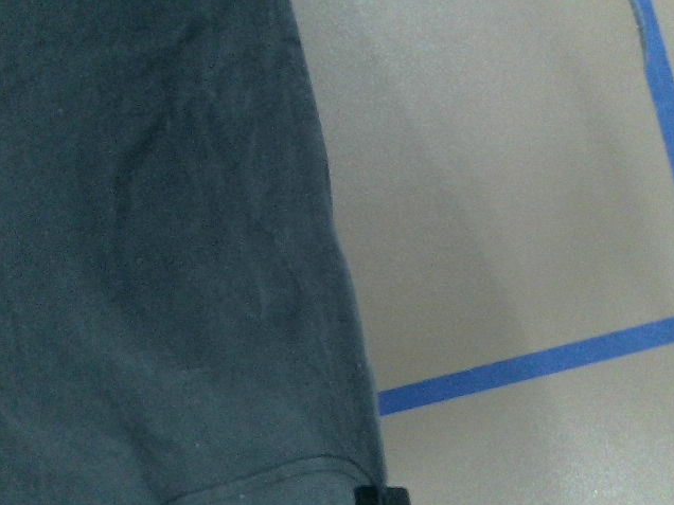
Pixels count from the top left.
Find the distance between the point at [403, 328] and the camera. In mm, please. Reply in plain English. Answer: In camera coordinates, the point at [403, 328] has a depth of 200 mm.
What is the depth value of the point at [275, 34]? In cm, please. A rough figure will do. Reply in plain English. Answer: Looking through the camera, the point at [275, 34] is about 20 cm away.
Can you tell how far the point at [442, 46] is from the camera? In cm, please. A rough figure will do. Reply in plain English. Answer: Along the camera's viewing axis, the point at [442, 46] is 20 cm out.
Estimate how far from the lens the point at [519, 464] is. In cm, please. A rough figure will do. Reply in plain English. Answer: Along the camera's viewing axis, the point at [519, 464] is 20 cm out.
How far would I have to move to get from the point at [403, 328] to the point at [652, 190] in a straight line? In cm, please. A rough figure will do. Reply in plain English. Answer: The estimated distance from the point at [652, 190] to the point at [403, 328] is 11 cm.
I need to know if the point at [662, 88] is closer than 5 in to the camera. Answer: No
